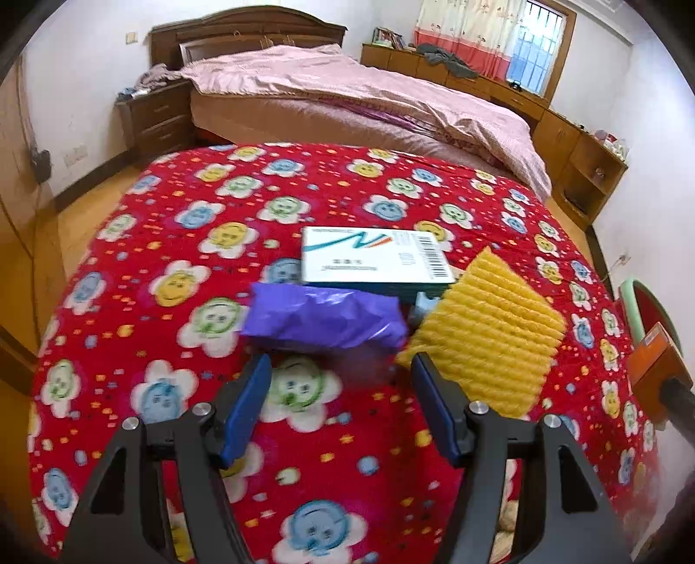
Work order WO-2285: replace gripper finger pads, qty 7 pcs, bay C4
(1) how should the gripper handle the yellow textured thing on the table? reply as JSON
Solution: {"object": "yellow textured item", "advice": "looks soft, so close the jaws gently, and avoid knocking the box and purple item beside it"}
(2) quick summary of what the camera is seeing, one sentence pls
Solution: A two-jawed gripper is over a table with a red smiley-flower cloth, with a white box, a purple item and a yellow textured item on it, in a bedroom.
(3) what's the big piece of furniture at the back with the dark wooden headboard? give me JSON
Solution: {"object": "bed"}
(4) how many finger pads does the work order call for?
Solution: It calls for 7 pcs.
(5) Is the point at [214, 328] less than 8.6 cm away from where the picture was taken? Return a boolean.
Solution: false
